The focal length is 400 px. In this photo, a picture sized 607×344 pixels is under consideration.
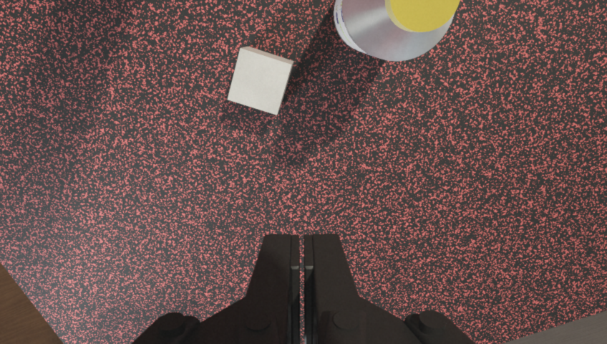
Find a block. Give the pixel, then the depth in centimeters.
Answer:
[260,79], 30.9 centimeters

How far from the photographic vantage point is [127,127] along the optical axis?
1.197 ft

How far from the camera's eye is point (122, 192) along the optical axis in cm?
38.6

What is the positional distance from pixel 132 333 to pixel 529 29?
19.31 inches

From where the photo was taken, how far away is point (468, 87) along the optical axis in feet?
1.140

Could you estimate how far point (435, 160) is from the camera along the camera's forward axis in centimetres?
37.0

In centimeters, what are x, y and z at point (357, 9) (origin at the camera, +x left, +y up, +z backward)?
(-2.8, 8.5, -21.0)

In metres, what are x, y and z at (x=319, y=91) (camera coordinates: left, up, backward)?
(-0.014, 0.071, -0.351)

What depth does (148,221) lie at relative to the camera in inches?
15.58

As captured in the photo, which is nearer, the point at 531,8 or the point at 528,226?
the point at 531,8

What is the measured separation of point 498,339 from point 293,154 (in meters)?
0.303

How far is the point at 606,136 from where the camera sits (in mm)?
359

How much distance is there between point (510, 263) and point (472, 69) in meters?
0.200

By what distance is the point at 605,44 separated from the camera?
0.334 meters

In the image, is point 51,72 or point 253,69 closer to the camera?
point 253,69

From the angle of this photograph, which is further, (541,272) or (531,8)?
(541,272)

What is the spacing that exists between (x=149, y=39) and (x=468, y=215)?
1.087 feet

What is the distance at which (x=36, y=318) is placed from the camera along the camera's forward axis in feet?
3.897

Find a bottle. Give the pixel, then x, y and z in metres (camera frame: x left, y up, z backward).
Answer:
(384,31), at (-0.041, 0.071, -0.203)
